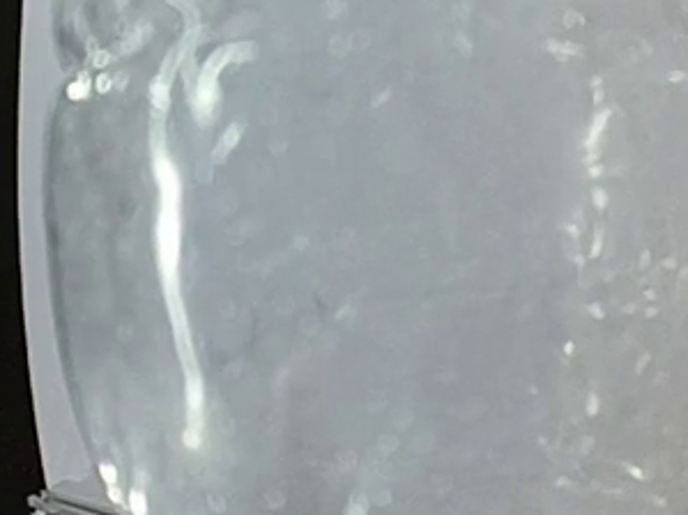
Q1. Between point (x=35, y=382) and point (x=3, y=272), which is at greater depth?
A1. Point (x=3, y=272).

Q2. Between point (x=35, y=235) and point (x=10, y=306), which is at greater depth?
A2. Point (x=10, y=306).

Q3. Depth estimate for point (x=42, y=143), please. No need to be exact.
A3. 73 cm.

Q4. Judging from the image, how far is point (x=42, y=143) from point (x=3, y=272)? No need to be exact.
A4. 130 cm.

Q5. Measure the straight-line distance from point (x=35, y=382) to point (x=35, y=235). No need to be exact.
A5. 16 cm.

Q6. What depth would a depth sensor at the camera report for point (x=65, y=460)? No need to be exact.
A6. 80 cm.

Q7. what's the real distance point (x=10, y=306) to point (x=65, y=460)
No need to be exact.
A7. 123 cm.

